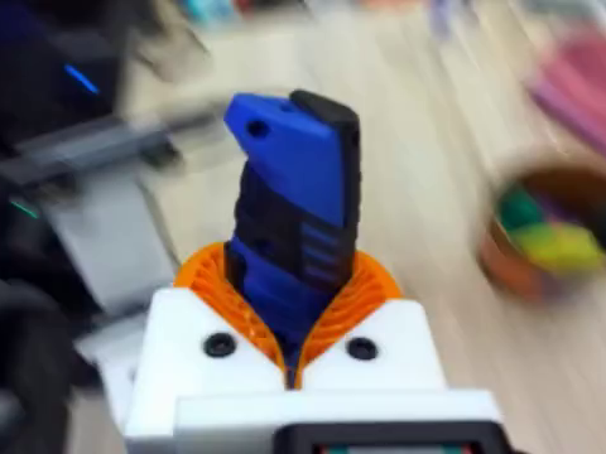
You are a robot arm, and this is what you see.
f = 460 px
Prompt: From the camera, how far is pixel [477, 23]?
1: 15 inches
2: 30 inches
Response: 2

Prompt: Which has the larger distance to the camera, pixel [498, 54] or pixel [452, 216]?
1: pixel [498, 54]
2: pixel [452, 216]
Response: 1

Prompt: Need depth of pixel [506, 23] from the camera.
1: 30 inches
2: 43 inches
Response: 1

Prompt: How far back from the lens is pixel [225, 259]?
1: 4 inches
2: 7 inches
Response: 2

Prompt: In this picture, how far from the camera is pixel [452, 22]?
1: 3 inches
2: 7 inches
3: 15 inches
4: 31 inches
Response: 4

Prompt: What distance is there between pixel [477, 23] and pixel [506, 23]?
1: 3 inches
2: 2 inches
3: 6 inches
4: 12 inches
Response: 2

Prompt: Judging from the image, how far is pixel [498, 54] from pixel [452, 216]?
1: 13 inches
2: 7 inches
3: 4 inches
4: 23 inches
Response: 1

